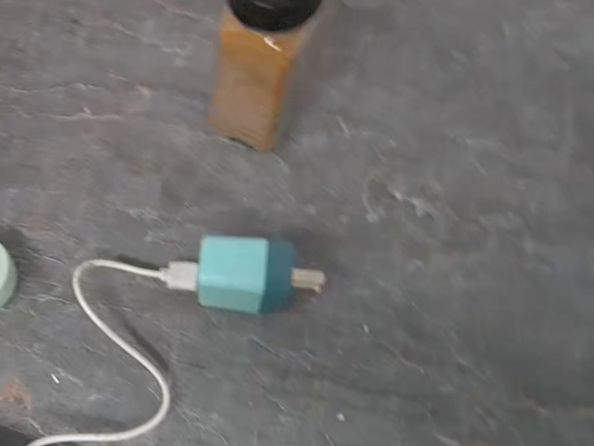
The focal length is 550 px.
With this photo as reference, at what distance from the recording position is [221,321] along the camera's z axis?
331mm

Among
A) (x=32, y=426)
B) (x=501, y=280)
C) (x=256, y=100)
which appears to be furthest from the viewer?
(x=501, y=280)

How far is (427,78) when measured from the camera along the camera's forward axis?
0.46 metres

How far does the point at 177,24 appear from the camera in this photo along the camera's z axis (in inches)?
17.79

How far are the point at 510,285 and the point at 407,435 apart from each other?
0.372ft

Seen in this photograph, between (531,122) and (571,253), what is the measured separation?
90 millimetres

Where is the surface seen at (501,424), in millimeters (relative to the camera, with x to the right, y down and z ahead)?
(103, 103, 343)

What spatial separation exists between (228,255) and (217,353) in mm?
58

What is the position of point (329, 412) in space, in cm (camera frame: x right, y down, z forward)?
(1.6, 9.8, 32.0)

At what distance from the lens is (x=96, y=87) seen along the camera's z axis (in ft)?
1.33

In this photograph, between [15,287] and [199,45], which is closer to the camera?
[15,287]

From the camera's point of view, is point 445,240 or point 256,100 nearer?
point 256,100

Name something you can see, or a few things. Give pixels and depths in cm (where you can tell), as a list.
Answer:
- thin white cable (164, 390)
- small teal cube charger (245, 274): 29.8 cm

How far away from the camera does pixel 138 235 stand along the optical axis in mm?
348

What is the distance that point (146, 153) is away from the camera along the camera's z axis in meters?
0.39

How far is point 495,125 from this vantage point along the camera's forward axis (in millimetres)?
441

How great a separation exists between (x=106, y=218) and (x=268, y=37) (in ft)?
0.48

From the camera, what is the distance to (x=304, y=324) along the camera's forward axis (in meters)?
0.34
